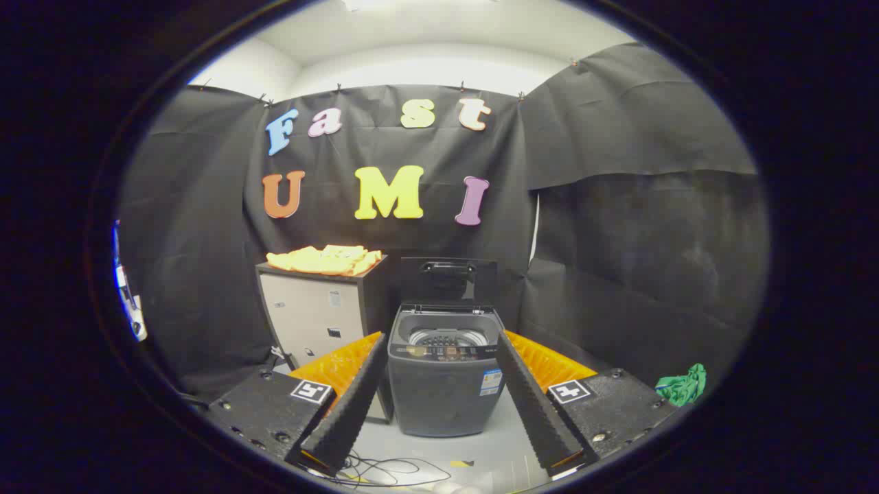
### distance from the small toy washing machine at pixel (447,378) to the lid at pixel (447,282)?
39.6 cm

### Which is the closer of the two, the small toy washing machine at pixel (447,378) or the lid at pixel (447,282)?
the small toy washing machine

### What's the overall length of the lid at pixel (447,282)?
34.5 cm

